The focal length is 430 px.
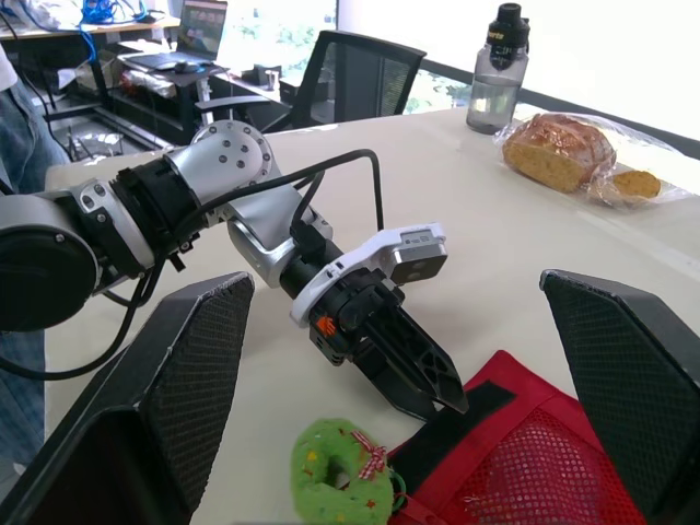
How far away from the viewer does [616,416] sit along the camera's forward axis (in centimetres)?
7.4

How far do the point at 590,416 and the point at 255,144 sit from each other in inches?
10.90

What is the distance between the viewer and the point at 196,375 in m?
0.07

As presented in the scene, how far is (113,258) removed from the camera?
0.26 m

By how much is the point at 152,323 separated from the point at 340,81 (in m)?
1.32

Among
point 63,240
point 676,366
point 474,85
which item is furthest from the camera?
point 474,85

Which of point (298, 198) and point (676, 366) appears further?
point (298, 198)

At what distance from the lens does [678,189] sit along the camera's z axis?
0.55m

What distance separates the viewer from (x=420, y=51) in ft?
3.09

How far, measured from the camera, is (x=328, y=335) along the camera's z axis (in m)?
0.27

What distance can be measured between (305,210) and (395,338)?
0.350 feet

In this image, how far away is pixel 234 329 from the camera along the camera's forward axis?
9.1cm

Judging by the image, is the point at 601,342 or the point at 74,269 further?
the point at 74,269

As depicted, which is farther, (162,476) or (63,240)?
(63,240)

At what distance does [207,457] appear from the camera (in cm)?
7.3

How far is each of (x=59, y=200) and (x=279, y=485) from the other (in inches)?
8.46

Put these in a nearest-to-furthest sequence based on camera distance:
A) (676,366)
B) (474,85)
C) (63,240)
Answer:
1. (676,366)
2. (63,240)
3. (474,85)

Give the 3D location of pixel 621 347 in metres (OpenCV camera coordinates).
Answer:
(0.046, 0.015, 0.072)

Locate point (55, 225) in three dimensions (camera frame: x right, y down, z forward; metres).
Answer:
(-0.164, -0.020, 0.231)

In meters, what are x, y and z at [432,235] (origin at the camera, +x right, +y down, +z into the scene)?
(0.056, -0.019, 0.302)

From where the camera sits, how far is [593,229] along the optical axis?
49.4 cm

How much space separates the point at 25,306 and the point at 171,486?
228 millimetres

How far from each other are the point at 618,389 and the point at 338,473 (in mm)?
210
